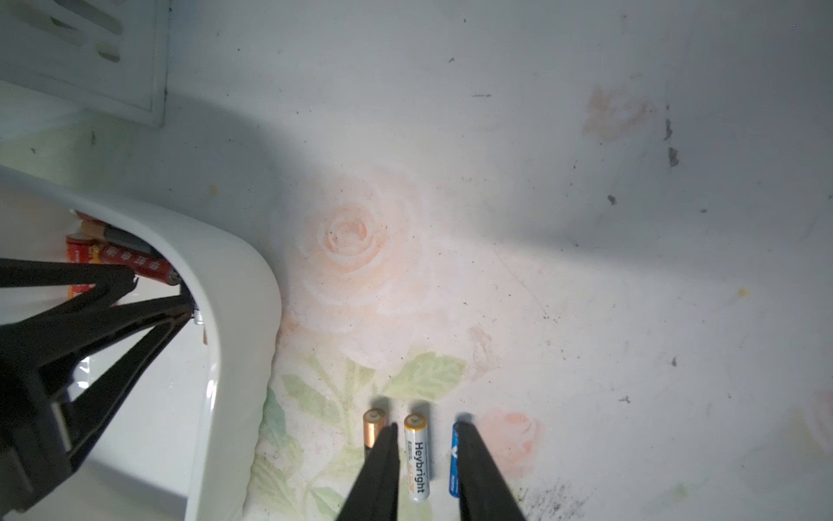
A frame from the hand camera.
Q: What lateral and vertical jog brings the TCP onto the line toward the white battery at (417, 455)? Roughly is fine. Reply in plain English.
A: That's 0 inches left and 3 inches down.
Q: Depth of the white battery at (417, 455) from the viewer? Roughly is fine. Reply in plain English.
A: 7 inches or so.
